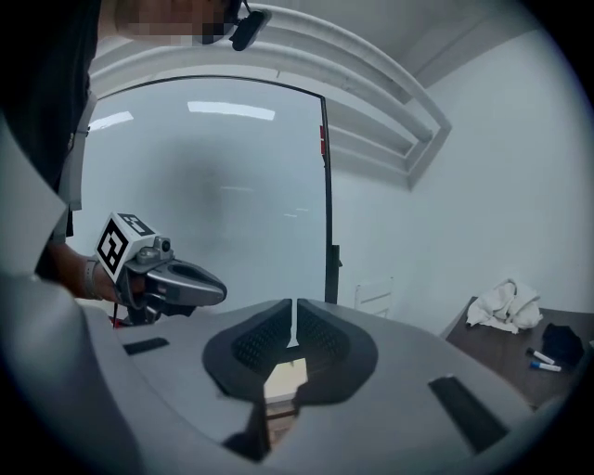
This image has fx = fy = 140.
1. Looking at this photo, would you say point [424, 238] is nearer to the camera than the board at [214, 204]?
Nope
2. From this vantage point, how far off is point [340, 106], in cm? A rough figure will do. Write numbers in words.
Seventy-three centimetres
3. Guess how far point [299, 178] is from the lens. (in cm) A rough figure will do. Write numbers in words.
Thirty-eight centimetres
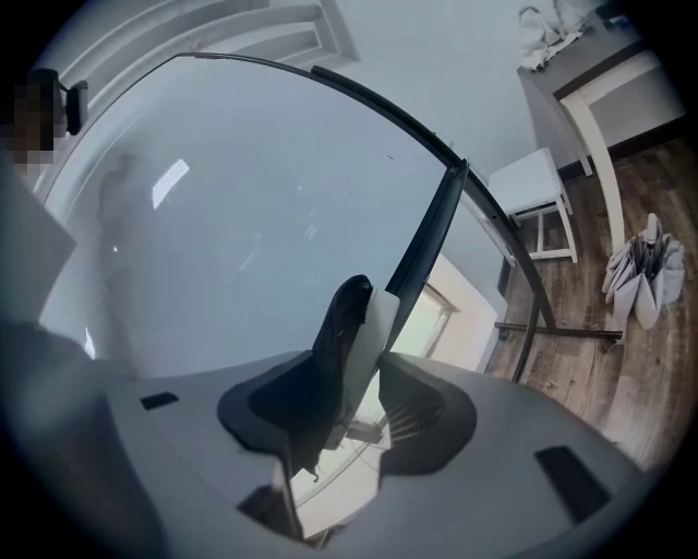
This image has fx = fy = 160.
4. Looking at this photo, would you say point [254, 203] is nearer to the camera than point [381, 166]?
Yep
5. From this vantage point, how far off is the whiteboard at [218, 218], in cm? A rough figure will do. Write numbers in words.
Fourteen centimetres
6. Guess how far point [256, 205] is from the lens. (in cm) A rough figure will do. Write numbers in words.
Fifteen centimetres
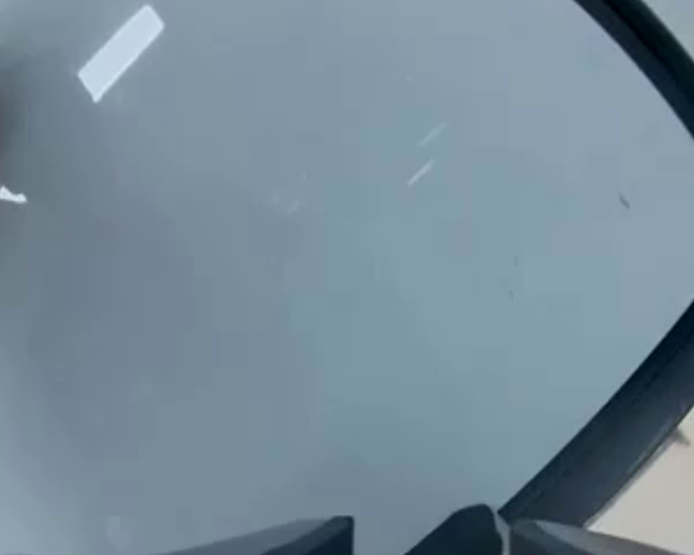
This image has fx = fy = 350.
7. From this vantage point, how far off is point [378, 257], in cm? A rough figure will do. Write numbers in words.
Nineteen centimetres
8. Guess how far point [239, 246] is from the lens. (in cm) A rough figure will do. Write numbers in words.
Twenty centimetres
